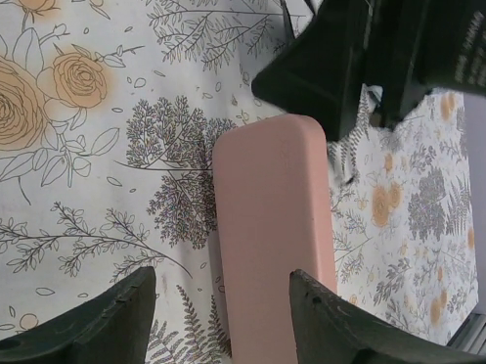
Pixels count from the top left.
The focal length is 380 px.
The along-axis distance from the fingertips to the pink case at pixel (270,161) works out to 0.063m.
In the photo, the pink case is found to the right of the gripper.
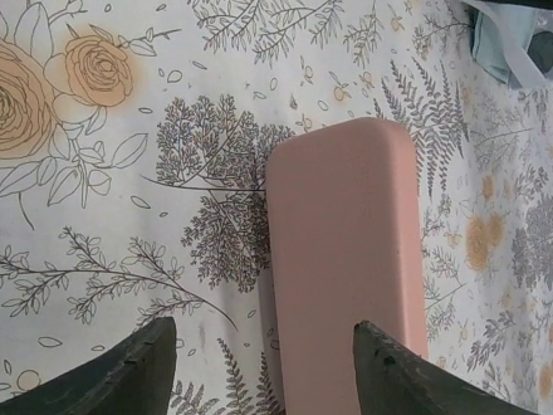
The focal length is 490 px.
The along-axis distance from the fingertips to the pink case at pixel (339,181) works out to 0.063m.
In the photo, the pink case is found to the right of the gripper.
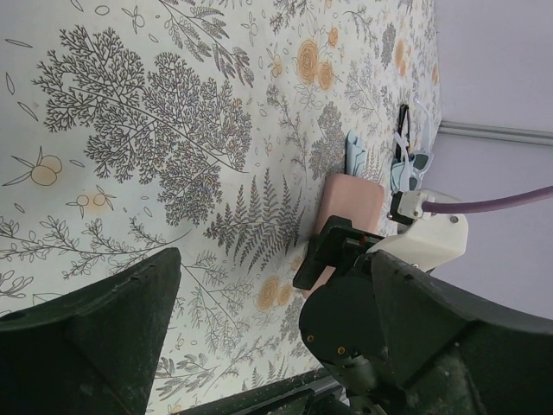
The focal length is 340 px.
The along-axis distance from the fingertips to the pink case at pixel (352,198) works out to 0.194m.
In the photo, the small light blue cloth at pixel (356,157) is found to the right of the gripper.
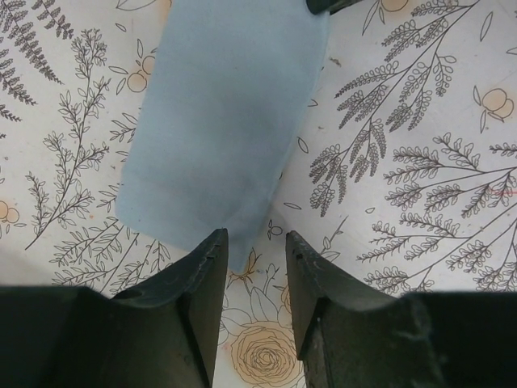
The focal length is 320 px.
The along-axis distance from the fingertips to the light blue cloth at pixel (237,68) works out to 0.054m.
